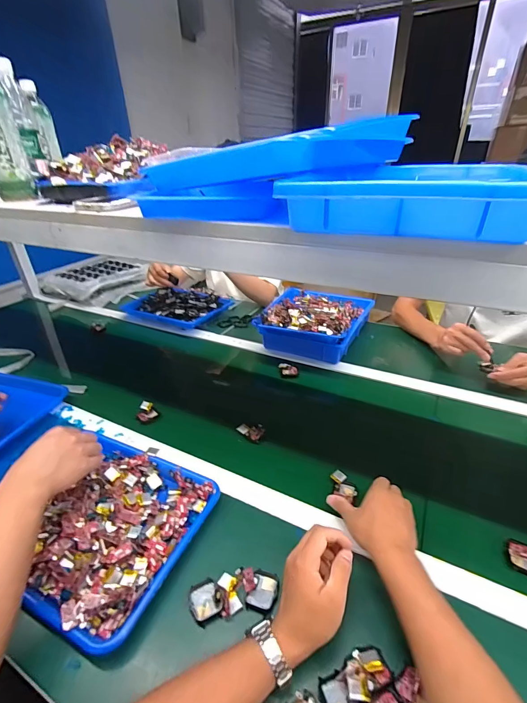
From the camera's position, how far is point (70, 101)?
5.277ft

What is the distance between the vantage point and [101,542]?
46.0 centimetres

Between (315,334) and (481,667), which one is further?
(315,334)

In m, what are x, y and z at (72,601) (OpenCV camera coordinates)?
(-0.228, 0.298, 0.399)

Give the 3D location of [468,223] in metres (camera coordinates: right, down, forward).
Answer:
(0.159, -0.099, 0.270)

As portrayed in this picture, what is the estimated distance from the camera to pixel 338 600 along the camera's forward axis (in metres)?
0.36

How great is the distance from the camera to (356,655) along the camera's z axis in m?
0.37

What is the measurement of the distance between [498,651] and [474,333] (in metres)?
0.59

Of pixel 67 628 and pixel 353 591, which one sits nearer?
pixel 67 628

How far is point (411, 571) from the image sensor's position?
37.3 cm

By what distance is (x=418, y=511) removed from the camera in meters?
0.53

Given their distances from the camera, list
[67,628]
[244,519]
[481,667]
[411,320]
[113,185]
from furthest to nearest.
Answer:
[411,320] → [113,185] → [244,519] → [67,628] → [481,667]

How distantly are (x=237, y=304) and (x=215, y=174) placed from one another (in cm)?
74.4

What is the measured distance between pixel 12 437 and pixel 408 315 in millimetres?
1020

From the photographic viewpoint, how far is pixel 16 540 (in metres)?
0.37

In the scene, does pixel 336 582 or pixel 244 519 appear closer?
pixel 336 582

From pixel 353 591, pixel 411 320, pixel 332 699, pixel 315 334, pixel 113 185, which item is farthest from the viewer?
pixel 411 320

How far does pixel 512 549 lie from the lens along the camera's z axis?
1.524 ft

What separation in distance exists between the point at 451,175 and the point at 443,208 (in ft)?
0.85

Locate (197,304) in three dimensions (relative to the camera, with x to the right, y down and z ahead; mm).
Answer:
(-219, -156, 1134)

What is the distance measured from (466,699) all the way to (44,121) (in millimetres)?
1173

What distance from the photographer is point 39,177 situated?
65.8 cm

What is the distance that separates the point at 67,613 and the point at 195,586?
0.481 feet
